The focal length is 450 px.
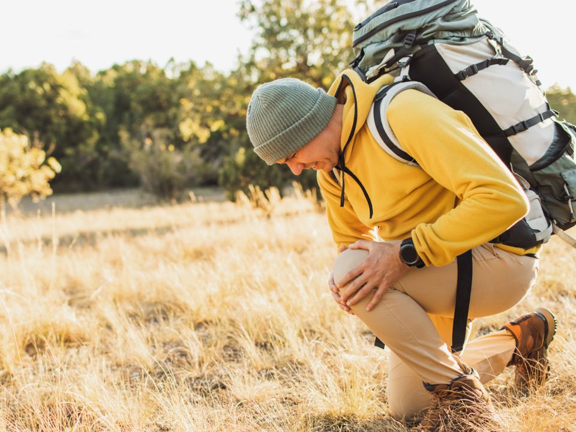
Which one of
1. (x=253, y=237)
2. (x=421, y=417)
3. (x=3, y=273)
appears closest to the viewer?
(x=421, y=417)

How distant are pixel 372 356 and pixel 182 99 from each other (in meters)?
10.7

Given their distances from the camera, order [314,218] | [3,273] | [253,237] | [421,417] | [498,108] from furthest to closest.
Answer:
[314,218]
[253,237]
[3,273]
[421,417]
[498,108]

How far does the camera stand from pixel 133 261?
5.56 metres

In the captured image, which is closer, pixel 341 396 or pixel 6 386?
pixel 341 396

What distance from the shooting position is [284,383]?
250 cm

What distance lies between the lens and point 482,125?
5.84ft

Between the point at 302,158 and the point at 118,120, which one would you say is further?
the point at 118,120

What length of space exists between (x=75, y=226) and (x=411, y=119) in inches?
414

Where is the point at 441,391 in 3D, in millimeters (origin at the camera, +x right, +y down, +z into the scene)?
(591, 681, 1805)

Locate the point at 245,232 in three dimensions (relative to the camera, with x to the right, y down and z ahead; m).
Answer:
(-0.62, 0.24, 6.55)

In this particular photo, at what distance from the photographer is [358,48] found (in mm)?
2041

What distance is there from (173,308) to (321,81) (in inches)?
316

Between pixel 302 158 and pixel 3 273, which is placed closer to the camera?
pixel 302 158

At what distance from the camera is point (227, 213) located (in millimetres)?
11671

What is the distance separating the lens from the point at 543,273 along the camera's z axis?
3834 millimetres

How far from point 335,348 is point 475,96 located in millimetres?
1684

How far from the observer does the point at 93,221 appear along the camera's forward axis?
1152 centimetres

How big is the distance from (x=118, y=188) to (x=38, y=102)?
6.22 m

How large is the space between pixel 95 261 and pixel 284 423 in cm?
444

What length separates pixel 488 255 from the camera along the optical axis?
1830mm

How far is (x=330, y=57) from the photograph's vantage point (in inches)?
397

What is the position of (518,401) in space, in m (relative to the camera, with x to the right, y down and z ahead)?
(0.97, 0.78, 1.99)
